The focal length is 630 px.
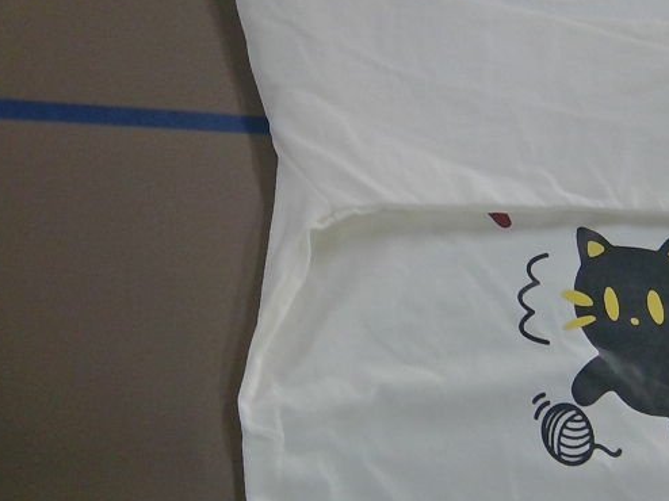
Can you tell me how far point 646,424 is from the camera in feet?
1.038

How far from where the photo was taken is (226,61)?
0.321m

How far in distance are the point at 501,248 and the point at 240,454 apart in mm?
168

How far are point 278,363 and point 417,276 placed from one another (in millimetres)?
82

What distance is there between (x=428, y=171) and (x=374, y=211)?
0.133ft

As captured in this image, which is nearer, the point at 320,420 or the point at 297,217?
the point at 320,420

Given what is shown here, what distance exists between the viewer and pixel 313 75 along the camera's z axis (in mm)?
323

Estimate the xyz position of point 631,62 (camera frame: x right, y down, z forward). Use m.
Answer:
(0.196, -0.124, 0.409)

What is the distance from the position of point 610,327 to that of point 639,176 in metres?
0.101

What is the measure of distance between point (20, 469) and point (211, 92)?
0.601 feet

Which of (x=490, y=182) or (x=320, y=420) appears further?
(x=490, y=182)

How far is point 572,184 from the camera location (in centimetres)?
35.4

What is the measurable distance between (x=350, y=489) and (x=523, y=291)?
13.5cm

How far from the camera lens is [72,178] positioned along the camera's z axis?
0.910 feet

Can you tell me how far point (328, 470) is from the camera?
0.264 m

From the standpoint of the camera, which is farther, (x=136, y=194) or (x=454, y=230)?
(x=454, y=230)

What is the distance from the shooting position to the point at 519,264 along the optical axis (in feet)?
1.076

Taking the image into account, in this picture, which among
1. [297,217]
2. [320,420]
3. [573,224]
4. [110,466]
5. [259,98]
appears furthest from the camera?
[573,224]

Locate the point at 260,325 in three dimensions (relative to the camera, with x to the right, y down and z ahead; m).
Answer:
(-0.032, 0.033, 0.276)

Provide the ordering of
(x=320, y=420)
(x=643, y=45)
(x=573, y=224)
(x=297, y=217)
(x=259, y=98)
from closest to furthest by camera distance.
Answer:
(x=320, y=420) → (x=297, y=217) → (x=259, y=98) → (x=573, y=224) → (x=643, y=45)

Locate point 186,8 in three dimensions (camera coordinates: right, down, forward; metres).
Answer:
(-0.074, -0.121, 0.325)

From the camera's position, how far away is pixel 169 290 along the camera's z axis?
272 mm

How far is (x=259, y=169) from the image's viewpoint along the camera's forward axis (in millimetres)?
305
